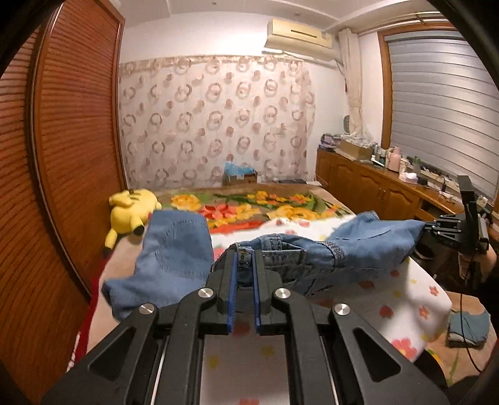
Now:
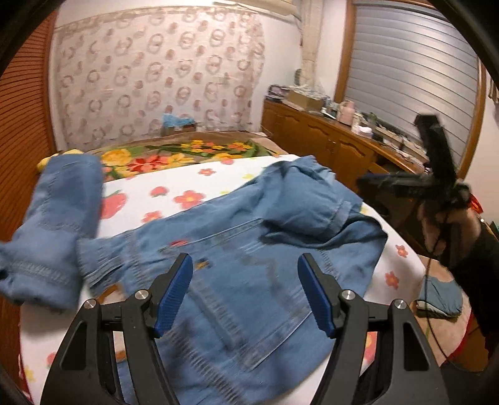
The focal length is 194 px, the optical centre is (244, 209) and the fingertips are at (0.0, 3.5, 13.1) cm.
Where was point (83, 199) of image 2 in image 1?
[203, 254]
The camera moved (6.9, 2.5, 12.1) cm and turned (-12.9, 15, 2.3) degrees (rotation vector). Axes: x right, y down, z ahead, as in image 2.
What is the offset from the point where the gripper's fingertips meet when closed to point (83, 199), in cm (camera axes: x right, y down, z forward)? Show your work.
In image 1: (203, 254)
Lens distortion: too large to triangulate
Depth: about 20.5 cm
Right of the camera: about -23.1 cm
Down from the camera: about -1.4 cm
From the fingertips = (right, down, depth) - fingertips = (-23.1, -1.4, 20.5) - (0.0, 3.5, 13.1) = (-23.1, -4.9, 7.4) cm
Between the fingers? no
